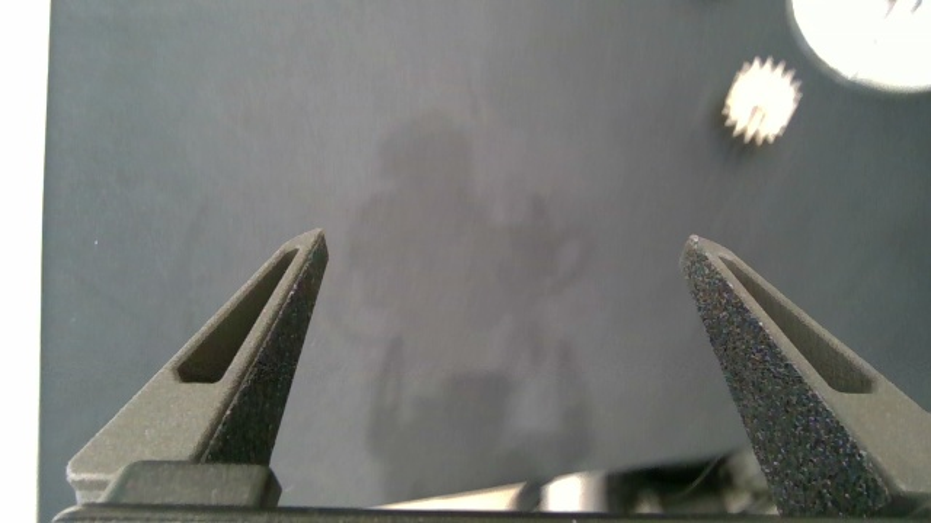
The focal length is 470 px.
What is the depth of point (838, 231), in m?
0.313
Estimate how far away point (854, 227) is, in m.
0.313
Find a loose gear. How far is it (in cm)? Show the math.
Position in the image: (762, 99)
Edge pixels: (730, 87), (792, 115)
Span in pixels = √((792 - 730)² + (115 - 87)²) = 68 px
True span ≈ 4.4 cm
Distance = focal length × true span / span in pixels = 470 × 4.4 / 68 = 30.4 cm
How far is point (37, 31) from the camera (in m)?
0.328
